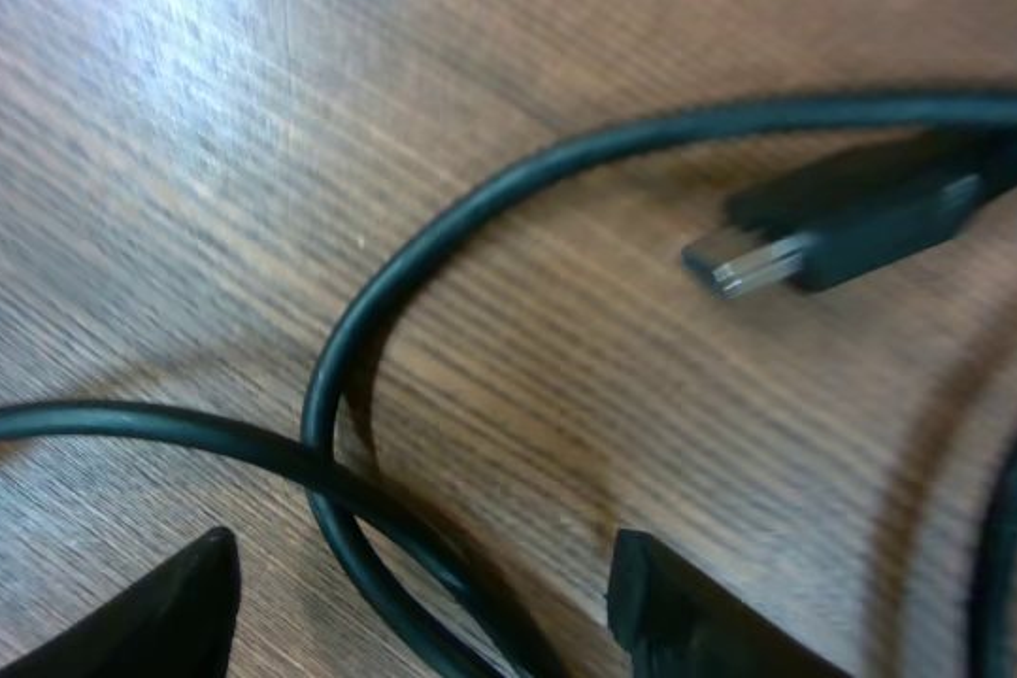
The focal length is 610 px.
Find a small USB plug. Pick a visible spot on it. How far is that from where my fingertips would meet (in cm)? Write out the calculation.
Where the fingertips would meet: pixel (431, 562), depth ≈ 9.5 cm
Small USB plug: pixel (844, 216), depth ≈ 9.1 cm
Ahead = object depth - fingertip depth = 9.1 - 9.5 = -0.4 cm
Right of the fingertips ≈ 6.2 cm
Down from the fingertips ≈ -5.3 cm
Distance = √(ahead² + right² + down²) = √((-0.4)² + 6.2² + (-5.3)²) = 8.2 cm
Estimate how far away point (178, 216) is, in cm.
11.1
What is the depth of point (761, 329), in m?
0.101
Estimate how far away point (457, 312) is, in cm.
10.7
